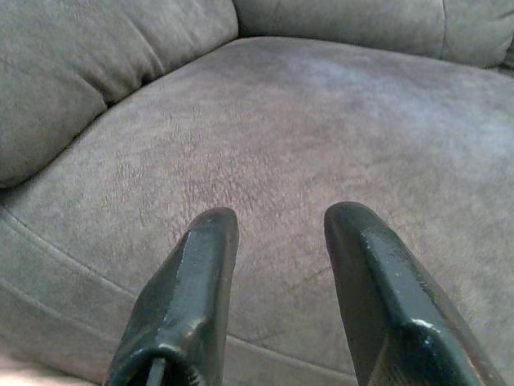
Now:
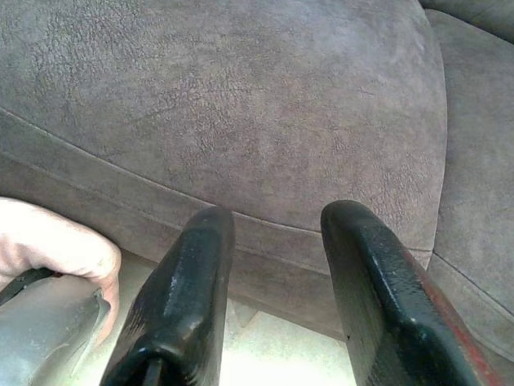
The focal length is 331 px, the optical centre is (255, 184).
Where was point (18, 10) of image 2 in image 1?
[155, 188]
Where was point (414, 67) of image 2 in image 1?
out of view
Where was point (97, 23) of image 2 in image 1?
[232, 183]
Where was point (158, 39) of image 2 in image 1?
[300, 185]
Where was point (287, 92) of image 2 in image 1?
[469, 215]
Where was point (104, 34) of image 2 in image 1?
[241, 193]
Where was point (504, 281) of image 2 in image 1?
out of view
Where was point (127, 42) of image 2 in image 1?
[267, 196]
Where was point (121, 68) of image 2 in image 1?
[268, 228]
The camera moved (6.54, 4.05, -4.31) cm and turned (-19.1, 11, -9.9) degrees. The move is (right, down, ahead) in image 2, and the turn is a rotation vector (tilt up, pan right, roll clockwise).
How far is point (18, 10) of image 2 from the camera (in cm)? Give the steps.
In image 1: (155, 188)
Lens distortion: small
Corrected for the turn = (155, 188) rotated by (19.1, -11, 9.9) degrees = (82, 43)
Parallax in x = 82 - 18 = 64 px
Pixels from centre = 82 - 255 = -173 px
Depth = (focal length * move right - pixels from centre * move ahead) / parallax = (331 * 6.54 - (-173) * (-4.31)) / 64 = (2164.74 - 745.63) / 64 = 1419.11 / 64 = 22.2 cm
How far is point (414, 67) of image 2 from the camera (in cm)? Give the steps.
In image 1: out of view, so can't triangulate
Depth ~ 33.7 cm
